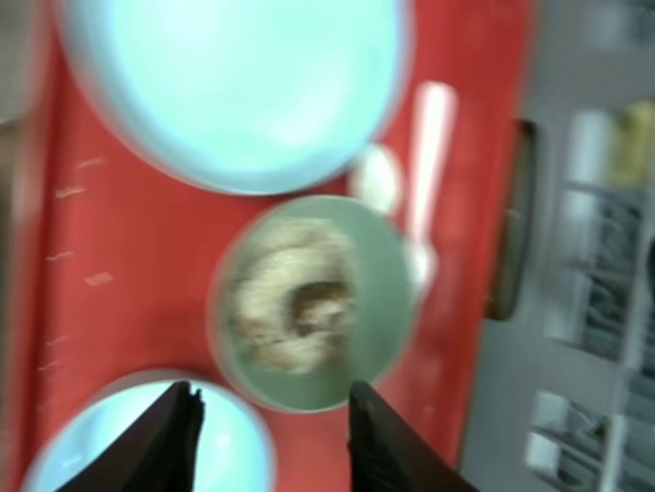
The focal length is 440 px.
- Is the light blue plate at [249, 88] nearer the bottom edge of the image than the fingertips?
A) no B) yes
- A) no
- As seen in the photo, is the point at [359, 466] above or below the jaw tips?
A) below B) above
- A) below
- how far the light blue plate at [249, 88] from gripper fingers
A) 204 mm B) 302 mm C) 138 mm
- A) 204 mm
